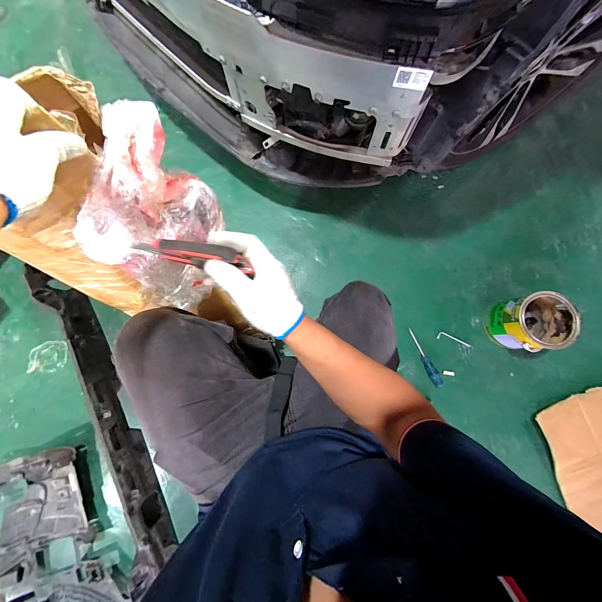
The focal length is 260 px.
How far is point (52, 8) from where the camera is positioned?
1140 mm

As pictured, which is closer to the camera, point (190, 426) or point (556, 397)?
point (190, 426)

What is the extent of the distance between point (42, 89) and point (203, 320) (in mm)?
360

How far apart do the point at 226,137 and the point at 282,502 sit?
903mm

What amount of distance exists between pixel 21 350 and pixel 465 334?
4.970 ft

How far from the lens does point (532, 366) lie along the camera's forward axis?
803mm

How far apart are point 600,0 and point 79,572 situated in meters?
1.97

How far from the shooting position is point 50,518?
781 millimetres

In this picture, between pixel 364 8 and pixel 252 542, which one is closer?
pixel 252 542

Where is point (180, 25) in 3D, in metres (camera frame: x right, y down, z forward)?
(-0.264, -0.604, 0.566)

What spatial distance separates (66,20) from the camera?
1146 mm

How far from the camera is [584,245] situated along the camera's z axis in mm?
875

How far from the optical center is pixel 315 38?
17.25 inches

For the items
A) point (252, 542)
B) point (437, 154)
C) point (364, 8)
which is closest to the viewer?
point (252, 542)

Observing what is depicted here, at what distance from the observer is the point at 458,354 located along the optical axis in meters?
0.83

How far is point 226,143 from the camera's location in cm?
80.3

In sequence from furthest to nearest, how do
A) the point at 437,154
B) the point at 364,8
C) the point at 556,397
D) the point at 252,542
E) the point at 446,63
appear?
1. the point at 556,397
2. the point at 437,154
3. the point at 446,63
4. the point at 364,8
5. the point at 252,542

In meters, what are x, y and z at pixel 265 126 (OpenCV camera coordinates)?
(-0.096, -0.465, 0.689)

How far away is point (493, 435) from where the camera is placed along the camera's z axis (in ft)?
2.59

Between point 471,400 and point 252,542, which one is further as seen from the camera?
point 471,400

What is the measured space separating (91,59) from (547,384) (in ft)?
6.88

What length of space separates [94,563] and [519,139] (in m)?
1.89

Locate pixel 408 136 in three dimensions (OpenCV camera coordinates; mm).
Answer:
(261, -399, 626)
